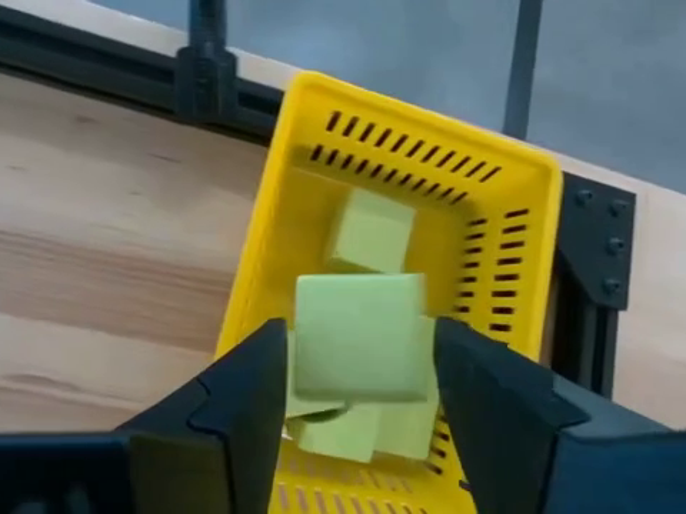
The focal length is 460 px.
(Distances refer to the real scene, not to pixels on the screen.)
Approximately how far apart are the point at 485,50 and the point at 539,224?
1313mm

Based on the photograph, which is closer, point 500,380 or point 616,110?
point 500,380

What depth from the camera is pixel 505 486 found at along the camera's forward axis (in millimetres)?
74

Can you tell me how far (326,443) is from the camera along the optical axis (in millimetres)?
176

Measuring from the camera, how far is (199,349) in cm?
19.9

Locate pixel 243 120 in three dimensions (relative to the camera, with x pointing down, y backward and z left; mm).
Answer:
(-58, -196, 43)

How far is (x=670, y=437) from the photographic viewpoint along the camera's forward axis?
0.143ft

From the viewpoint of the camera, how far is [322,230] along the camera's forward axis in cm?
21.6

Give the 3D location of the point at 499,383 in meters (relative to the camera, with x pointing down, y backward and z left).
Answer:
(0.020, -0.074, -0.025)

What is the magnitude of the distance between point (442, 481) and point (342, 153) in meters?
0.146

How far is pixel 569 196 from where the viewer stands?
23.0 centimetres

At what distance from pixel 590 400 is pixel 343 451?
128 millimetres

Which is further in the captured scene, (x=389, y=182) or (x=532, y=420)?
(x=389, y=182)

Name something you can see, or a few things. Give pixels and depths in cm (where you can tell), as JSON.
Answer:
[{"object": "yellow tray", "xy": [506, 193], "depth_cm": 21.0}, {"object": "light green block", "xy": [355, 336]}]

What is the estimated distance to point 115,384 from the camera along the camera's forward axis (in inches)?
7.40

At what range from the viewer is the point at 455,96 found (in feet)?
4.195
